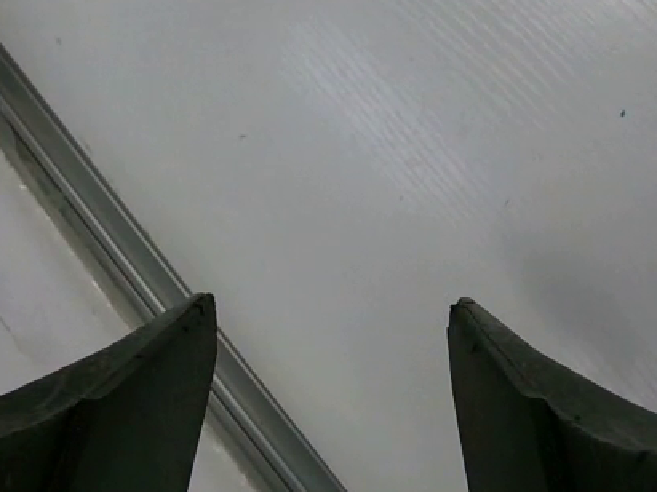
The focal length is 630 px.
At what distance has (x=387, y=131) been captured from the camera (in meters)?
0.292

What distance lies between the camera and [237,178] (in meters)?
0.353

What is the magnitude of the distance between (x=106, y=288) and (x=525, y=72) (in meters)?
0.324

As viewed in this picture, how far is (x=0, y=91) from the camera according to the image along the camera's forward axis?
18.27 inches

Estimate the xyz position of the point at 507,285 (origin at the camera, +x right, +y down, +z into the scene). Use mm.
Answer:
(80, 17, 279)

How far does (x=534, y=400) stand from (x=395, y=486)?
28.9 centimetres

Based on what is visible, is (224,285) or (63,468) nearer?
(63,468)

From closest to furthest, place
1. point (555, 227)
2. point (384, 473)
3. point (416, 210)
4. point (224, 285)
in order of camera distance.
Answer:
1. point (555, 227)
2. point (416, 210)
3. point (384, 473)
4. point (224, 285)

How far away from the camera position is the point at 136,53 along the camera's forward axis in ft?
1.217

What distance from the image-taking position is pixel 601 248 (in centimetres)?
25.1

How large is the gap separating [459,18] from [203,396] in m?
0.193

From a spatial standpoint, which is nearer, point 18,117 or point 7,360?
point 18,117

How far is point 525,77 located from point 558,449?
21.0cm

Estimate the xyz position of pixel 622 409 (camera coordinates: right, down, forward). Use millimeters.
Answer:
(38, 21, 81)

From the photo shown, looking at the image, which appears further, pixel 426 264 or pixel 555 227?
pixel 426 264

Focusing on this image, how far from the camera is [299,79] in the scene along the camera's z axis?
31.1 cm

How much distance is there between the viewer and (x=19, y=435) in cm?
7.1

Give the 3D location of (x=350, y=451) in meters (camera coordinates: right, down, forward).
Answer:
(0.013, 0.118, 0.363)

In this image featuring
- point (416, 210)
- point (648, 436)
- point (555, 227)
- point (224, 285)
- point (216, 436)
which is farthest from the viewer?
point (216, 436)

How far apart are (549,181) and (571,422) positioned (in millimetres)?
198

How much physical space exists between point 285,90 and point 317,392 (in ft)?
0.560

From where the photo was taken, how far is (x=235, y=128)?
1.128 feet

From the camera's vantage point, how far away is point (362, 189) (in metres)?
0.309
